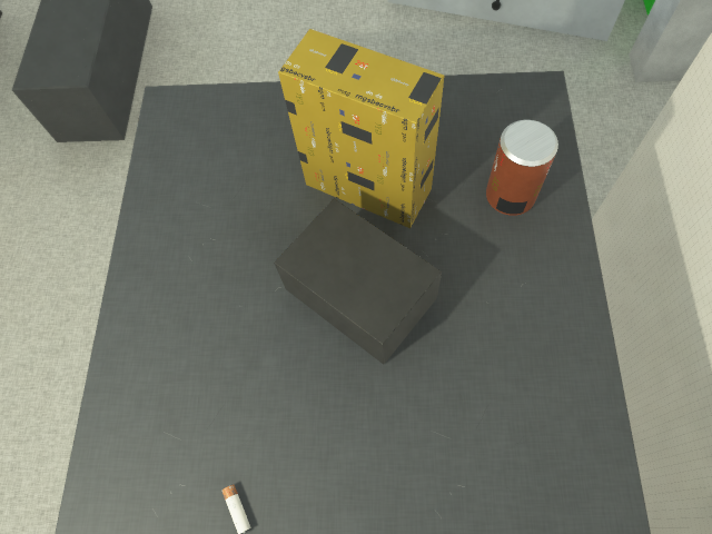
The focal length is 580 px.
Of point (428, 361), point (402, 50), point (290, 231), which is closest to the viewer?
point (428, 361)

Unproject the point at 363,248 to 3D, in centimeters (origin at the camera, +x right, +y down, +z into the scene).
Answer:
(0.8, -2.1, 66.3)

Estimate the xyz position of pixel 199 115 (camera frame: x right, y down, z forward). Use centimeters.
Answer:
(-23.5, -22.8, 86.5)

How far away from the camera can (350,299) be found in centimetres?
63.8

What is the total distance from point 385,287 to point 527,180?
0.216 metres

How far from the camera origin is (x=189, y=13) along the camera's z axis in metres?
1.888

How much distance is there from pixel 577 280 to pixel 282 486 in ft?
1.422

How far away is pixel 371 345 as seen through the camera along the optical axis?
0.655m

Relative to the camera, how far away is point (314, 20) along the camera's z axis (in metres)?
1.843

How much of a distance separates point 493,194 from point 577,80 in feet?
3.748

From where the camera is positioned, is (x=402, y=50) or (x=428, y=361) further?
(x=402, y=50)

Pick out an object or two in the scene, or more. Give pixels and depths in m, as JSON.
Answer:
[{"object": "can", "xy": [521, 166], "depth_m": 0.660}, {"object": "box", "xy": [358, 279], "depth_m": 0.647}, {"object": "battery", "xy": [236, 510], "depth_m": 0.619}]

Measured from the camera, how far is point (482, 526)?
0.611 m

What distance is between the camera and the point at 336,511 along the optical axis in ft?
2.054

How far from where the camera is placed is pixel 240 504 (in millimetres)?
625

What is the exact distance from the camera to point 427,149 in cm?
66.3

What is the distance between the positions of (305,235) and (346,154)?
108 millimetres

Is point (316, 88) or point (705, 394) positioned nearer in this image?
point (316, 88)
